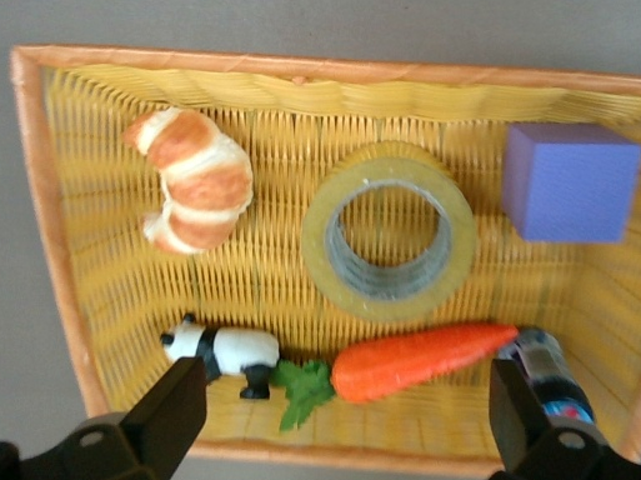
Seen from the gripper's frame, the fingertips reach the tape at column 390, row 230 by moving 1.9 cm right, 2.5 cm up and 19.8 cm forward.
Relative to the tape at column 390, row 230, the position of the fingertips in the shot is lower.
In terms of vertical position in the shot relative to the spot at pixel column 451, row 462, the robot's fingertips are further up.
